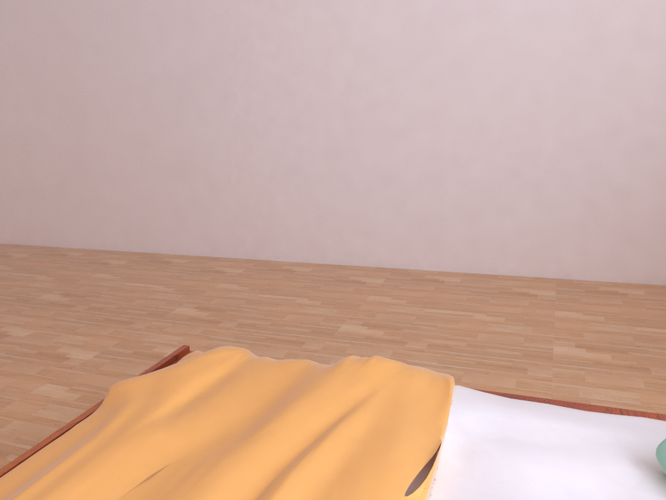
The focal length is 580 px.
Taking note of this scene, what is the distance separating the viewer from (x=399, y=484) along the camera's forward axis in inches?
34.2

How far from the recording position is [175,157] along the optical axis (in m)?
3.45

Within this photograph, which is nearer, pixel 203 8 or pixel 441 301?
pixel 441 301

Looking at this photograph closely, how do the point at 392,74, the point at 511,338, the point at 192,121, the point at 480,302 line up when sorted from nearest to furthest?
the point at 511,338 → the point at 480,302 → the point at 392,74 → the point at 192,121

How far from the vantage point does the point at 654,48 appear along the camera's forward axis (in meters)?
2.44

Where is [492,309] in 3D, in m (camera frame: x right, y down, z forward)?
(0.68, 0.25, 2.47)

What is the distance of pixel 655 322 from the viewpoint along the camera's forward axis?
2.25 meters

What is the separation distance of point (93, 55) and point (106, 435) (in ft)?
9.97

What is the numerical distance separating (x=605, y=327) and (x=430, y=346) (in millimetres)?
700

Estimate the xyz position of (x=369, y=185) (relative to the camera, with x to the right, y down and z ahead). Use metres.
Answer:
(0.19, -0.34, 3.06)

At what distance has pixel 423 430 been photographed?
3.37ft

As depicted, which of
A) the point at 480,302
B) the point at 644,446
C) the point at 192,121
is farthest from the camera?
the point at 192,121

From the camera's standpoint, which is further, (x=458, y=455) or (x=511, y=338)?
(x=511, y=338)

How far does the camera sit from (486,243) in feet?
9.55

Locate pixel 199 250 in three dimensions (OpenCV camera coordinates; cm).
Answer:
(-83, 0, 356)

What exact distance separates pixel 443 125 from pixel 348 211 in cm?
68

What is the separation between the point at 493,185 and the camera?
283cm

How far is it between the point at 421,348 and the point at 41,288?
2.11m

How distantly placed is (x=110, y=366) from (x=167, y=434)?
1.17 m

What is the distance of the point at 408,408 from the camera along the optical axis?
1095 millimetres

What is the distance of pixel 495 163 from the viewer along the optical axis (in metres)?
2.80

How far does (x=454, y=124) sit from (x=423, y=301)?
892 mm
